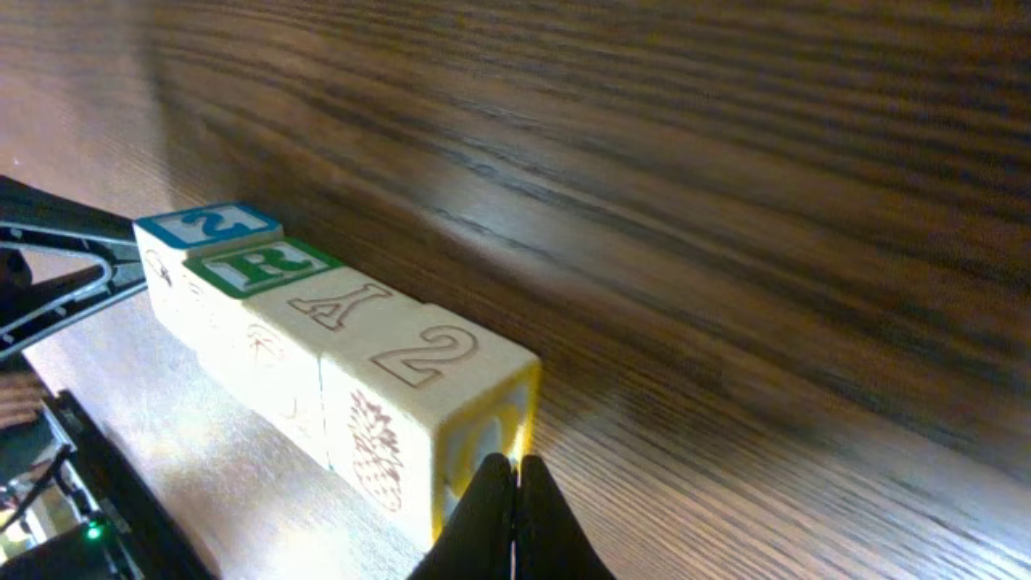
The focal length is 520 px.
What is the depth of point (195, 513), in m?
0.327
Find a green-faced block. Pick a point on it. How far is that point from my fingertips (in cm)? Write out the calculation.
Where the fingertips would meet: pixel (509, 480), depth ≈ 9.5 cm
Green-faced block: pixel (269, 265), depth ≈ 13.3 cm
Ahead = object depth - fingertip depth = 13.3 - 9.5 = 3.8 cm
Right of the fingertips ≈ -6.1 cm
Down from the fingertips ≈ -4.1 cm
Distance = √(ahead² + right² + down²) = √(3.8² + (-6.1)² + (-4.1)²) = 8.3 cm
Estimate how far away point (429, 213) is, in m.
0.113
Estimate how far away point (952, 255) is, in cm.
6.0
